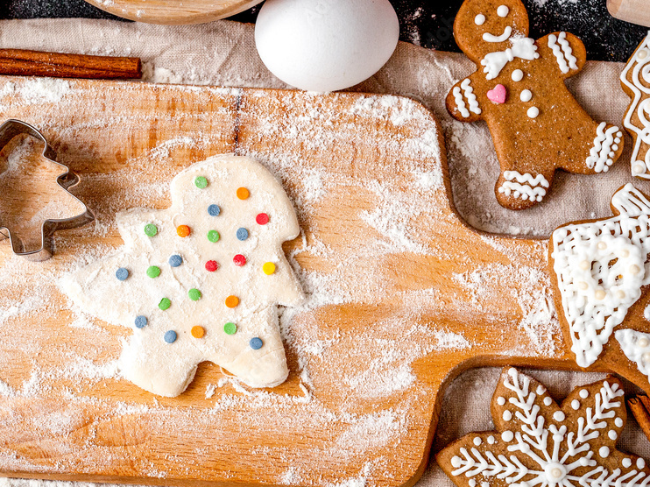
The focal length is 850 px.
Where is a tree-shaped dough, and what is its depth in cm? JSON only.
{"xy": [200, 279], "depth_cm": 37.0}
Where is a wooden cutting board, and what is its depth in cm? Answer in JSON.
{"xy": [217, 427], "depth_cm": 37.1}
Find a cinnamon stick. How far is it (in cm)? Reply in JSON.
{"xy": [60, 65], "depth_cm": 38.6}
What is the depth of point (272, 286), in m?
0.37
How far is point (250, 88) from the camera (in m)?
0.38
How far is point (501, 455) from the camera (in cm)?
37.3
